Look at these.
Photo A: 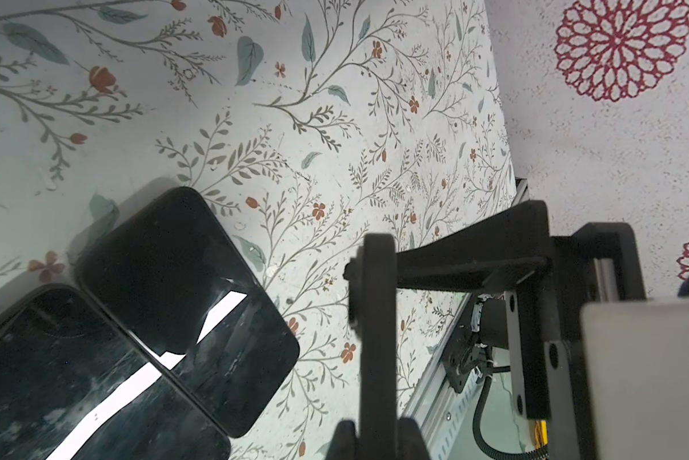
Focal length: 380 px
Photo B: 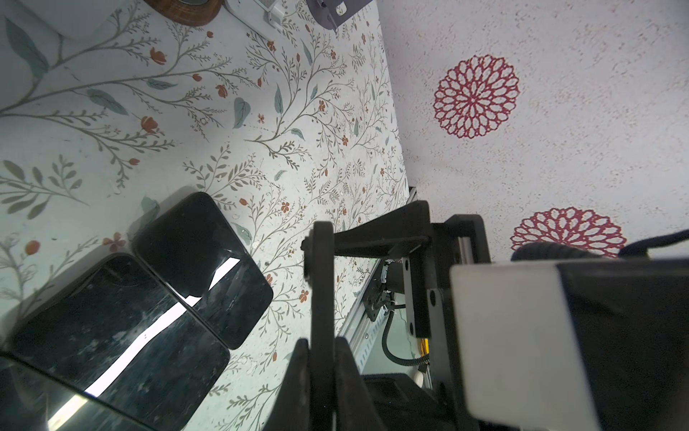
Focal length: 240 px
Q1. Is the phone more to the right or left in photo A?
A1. left

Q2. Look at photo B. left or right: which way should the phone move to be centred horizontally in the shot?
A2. right

